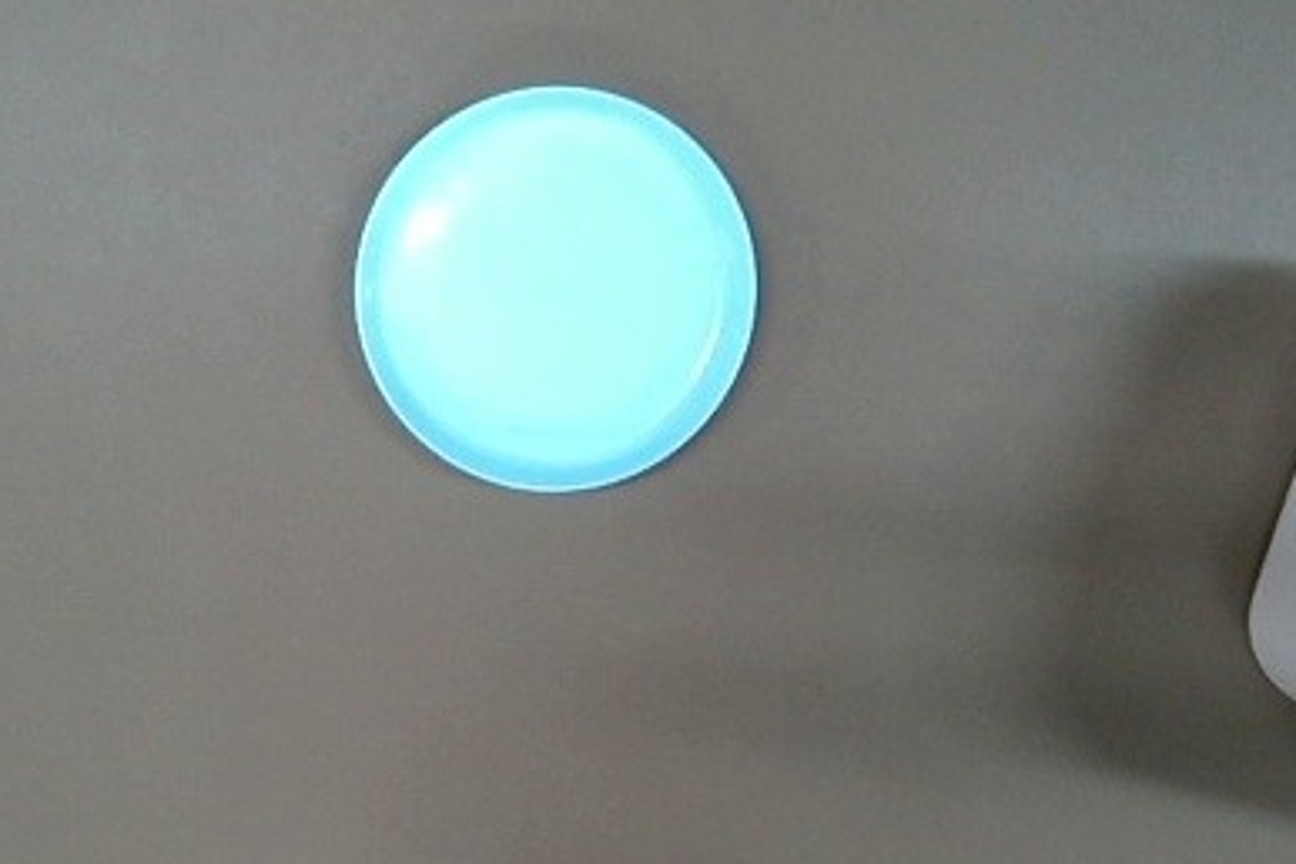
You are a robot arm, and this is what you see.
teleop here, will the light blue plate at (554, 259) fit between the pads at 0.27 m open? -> Yes
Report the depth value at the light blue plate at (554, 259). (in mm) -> 606 mm
